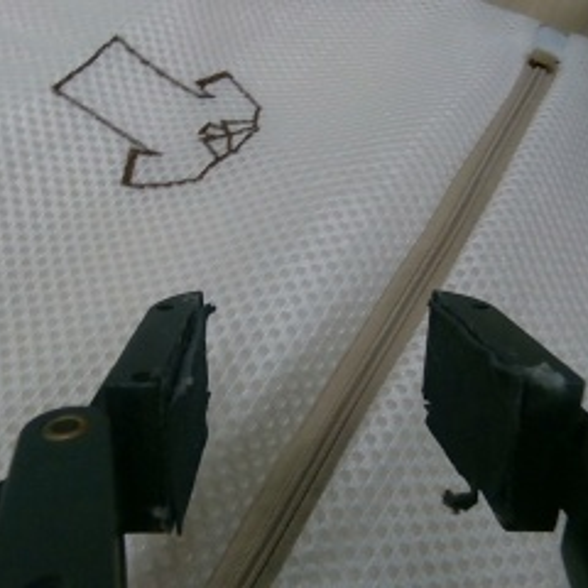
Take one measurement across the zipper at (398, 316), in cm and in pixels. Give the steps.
Real size ≈ 1.2 cm
Edge pixels: (377, 304), (415, 326)
Size in pixels = √((415 − 377)² + (326 − 304)²) = 44 px
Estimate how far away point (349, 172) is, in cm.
17.5
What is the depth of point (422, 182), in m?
0.178
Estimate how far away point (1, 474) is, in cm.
10.7
